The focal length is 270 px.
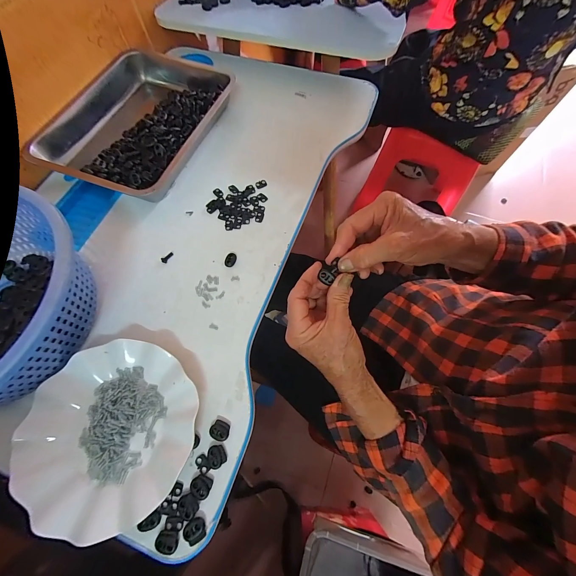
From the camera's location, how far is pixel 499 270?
295 millimetres

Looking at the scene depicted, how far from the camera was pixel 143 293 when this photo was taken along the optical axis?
14.44 inches

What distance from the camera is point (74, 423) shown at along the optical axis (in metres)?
0.305

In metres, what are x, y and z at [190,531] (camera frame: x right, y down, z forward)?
(-0.095, 0.238, 0.260)

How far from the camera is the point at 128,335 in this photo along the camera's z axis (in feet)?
1.133

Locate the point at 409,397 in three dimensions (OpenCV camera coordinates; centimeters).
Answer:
(16.0, 14.5, 35.1)

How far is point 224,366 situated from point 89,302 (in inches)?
7.37

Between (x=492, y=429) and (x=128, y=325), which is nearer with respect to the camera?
(x=492, y=429)

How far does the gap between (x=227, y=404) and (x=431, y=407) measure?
25.3 centimetres

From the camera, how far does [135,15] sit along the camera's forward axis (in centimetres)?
51.5

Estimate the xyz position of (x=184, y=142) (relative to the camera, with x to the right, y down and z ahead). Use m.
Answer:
(-0.170, -0.239, 0.439)

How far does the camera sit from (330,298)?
0.923ft

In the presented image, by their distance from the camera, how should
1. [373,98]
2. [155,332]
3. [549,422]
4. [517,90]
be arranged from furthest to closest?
[517,90]
[373,98]
[155,332]
[549,422]

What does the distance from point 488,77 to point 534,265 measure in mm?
513

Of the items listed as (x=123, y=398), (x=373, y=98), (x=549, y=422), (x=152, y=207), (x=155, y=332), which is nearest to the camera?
(x=549, y=422)

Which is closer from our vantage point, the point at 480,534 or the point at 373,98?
the point at 480,534

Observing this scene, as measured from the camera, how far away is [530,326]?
28.6 cm

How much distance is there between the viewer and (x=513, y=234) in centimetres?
28.2

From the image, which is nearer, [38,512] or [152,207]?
[38,512]

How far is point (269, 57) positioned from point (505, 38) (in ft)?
1.496

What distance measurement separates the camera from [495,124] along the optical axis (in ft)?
2.155

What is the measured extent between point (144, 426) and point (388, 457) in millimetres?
265

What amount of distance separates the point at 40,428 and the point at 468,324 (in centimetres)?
52.5
